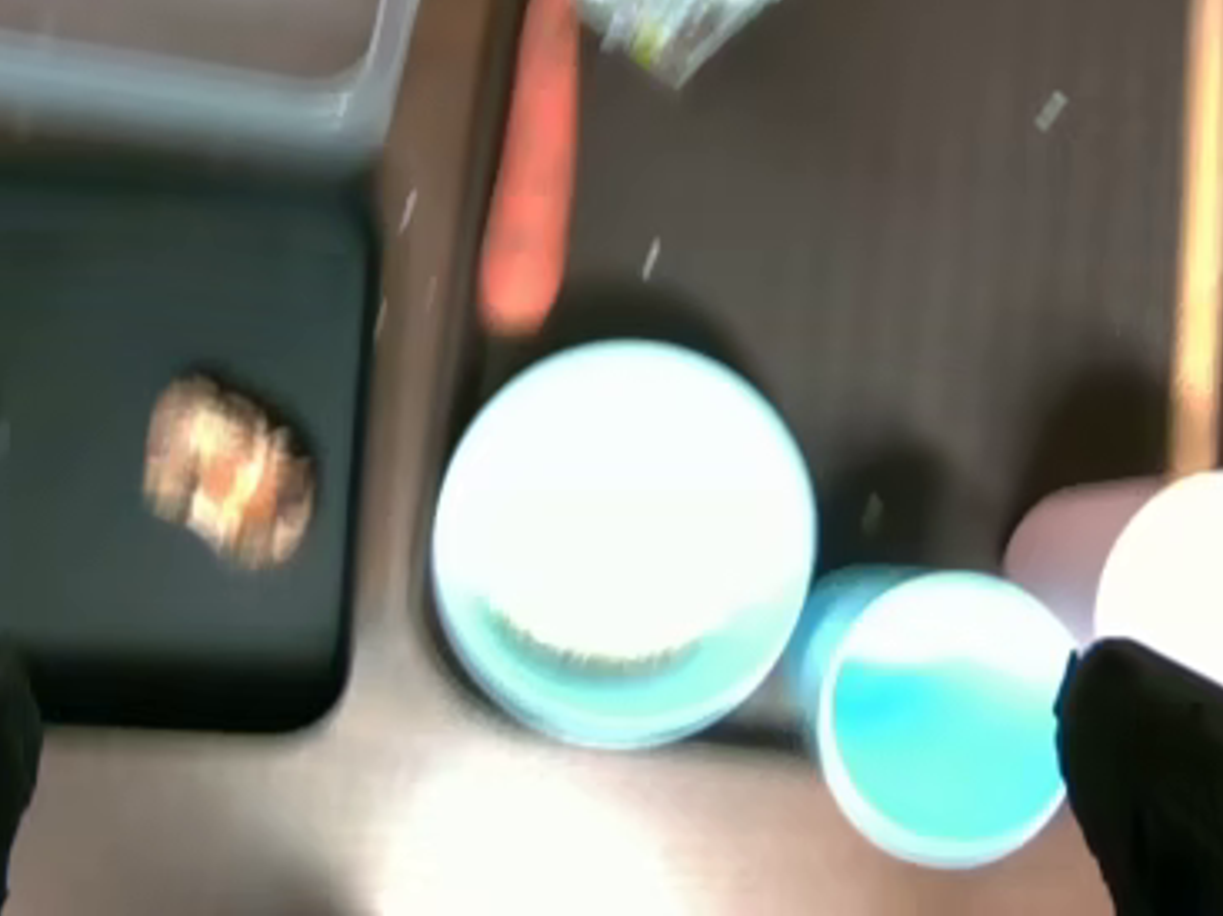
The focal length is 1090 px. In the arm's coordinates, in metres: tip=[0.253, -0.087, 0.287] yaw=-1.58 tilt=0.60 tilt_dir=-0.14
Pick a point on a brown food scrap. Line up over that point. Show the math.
Brown food scrap: at (228, 471)
Spot straight below the gripper: (476, 527)
Offset right in the picture ≈ -0.083 m
Offset up in the picture ≈ 0.017 m
Picture right, in the arm's axes = (cos(yaw), sin(yaw)) = (cos(-1.58), sin(-1.58)) = (-0.009, -1.000)
Picture up, in the arm's axes = (-sin(yaw), cos(yaw)) = (1.000, -0.009)
Move = offset right × picture right + offset up × picture up = -0.083 × (-0.009, -1.000) + 0.017 × (1.000, -0.009) = (0.018, 0.083) m
Target = tip + move = (0.253, -0.087) + (0.018, 0.083) = (0.271, -0.004) m
Length of the move = √(0.018² + 0.083²) = 0.085 m
Lined up already (within 0.02 m)? 0.085 ≥ 0.02, so no
